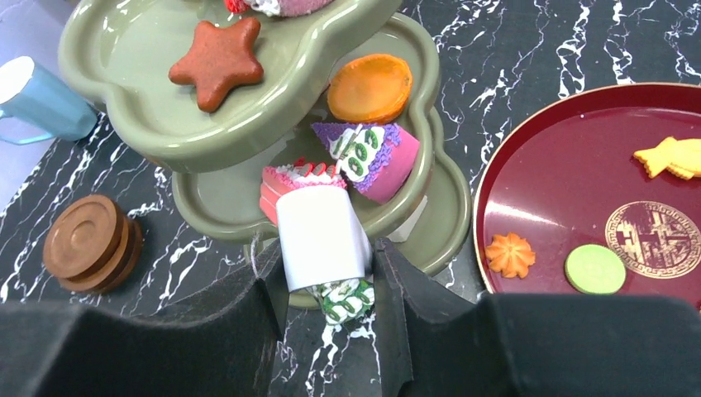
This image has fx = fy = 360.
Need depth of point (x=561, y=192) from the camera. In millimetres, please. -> 347 millimetres
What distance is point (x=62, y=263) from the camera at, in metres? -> 0.436 metres
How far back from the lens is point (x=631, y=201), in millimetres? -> 327 millimetres
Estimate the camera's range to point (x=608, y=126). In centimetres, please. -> 36.1 centimetres
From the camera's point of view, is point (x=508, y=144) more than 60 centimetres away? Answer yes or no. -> No
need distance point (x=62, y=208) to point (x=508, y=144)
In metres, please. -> 0.613 metres
